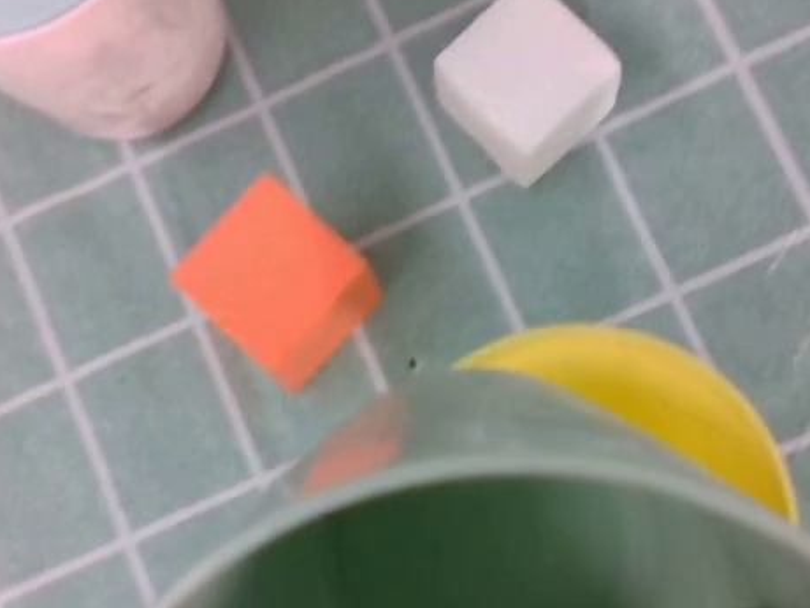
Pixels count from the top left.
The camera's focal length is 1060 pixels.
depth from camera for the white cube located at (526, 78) 0.275 meters
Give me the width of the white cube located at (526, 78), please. 0.040 meters
